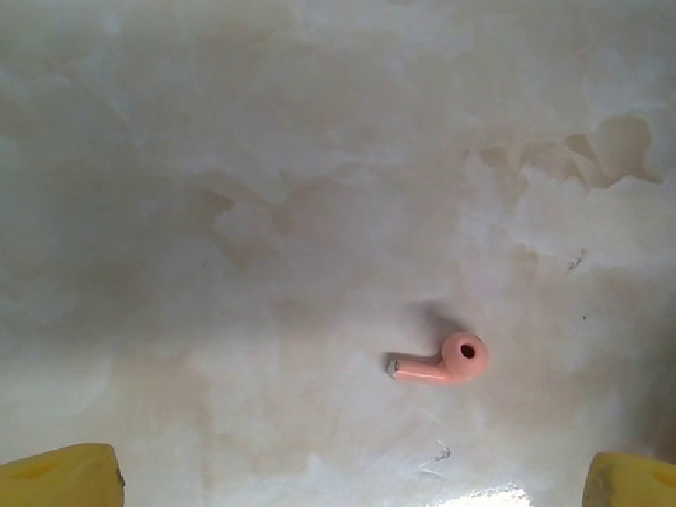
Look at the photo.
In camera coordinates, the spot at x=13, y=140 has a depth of 14.9 cm.
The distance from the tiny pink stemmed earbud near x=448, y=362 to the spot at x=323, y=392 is 4.0 cm.
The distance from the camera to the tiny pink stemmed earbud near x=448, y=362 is 17.1 cm.
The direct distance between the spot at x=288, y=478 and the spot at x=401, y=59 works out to 13.8 cm.
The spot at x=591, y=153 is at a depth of 20.2 cm.
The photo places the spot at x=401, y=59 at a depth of 18.2 cm.
